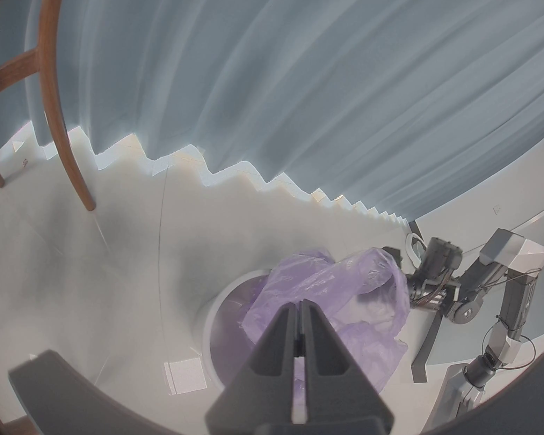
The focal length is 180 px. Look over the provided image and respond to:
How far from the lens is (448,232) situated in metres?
1.306

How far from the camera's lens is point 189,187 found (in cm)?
52.9

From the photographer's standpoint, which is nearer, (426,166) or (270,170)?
(270,170)

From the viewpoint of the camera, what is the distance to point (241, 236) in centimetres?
55.6

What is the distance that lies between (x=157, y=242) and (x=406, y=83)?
821 millimetres

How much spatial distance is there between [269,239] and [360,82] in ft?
1.754

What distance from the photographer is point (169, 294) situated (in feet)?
1.241

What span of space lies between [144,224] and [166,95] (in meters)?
0.300

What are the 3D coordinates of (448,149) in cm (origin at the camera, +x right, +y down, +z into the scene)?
(87.2, -33.8, 60.7)

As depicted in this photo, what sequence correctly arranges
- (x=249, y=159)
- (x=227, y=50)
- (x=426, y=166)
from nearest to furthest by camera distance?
(x=227, y=50)
(x=249, y=159)
(x=426, y=166)

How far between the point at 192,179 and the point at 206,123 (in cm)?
18.1

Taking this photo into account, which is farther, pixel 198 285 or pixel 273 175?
pixel 273 175

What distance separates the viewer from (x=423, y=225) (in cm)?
152.9

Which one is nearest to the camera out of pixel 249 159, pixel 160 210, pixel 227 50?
pixel 227 50

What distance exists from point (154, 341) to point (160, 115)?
0.474m

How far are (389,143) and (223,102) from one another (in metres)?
0.617

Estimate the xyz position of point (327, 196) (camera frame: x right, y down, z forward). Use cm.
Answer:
(27.3, -10.5, 86.7)

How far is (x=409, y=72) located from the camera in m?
0.337

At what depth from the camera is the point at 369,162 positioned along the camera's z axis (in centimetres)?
67.5

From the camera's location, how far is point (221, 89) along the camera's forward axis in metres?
0.371

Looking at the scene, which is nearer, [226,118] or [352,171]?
[226,118]

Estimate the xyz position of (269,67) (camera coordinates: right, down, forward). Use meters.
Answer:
(-0.012, -0.292, 0.289)

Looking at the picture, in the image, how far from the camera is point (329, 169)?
0.661 meters
